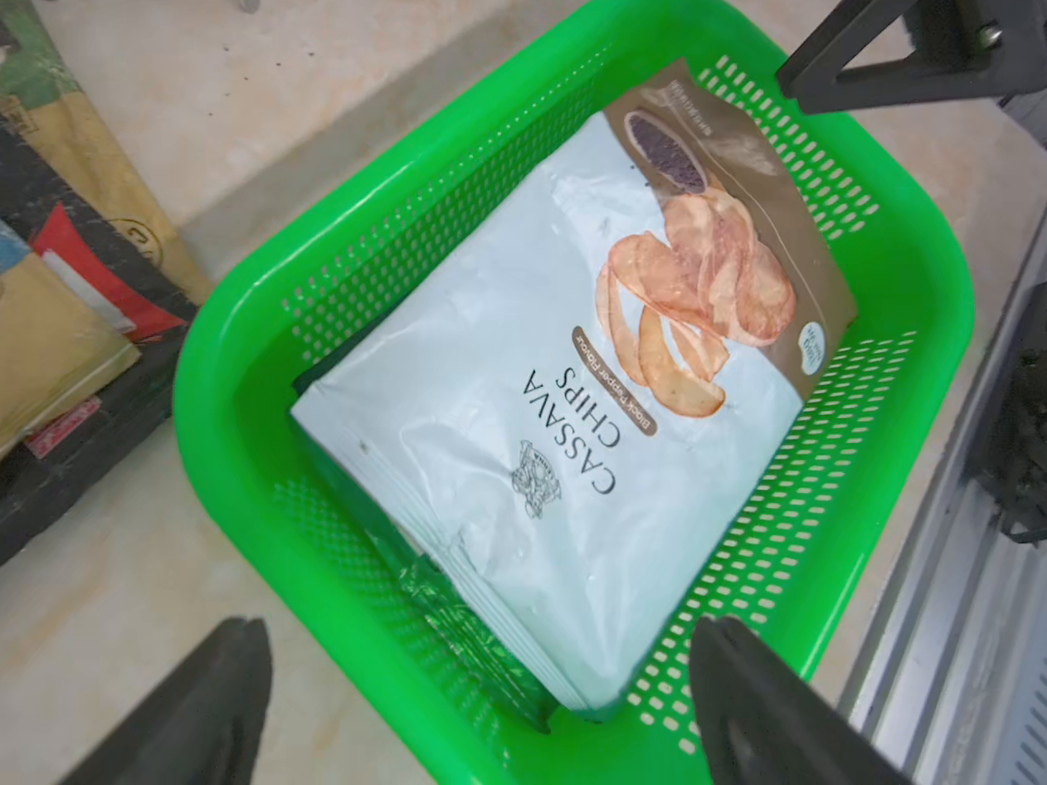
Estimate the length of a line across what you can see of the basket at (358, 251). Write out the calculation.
True size ≈ 26.2 cm
Edge pixels: (391, 149), (822, 650)
Size in pixels = √((822 − 391)² + (650 − 149)²) = 661 px
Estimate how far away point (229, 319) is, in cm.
20.7
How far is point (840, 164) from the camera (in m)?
0.328
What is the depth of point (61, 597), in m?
0.247
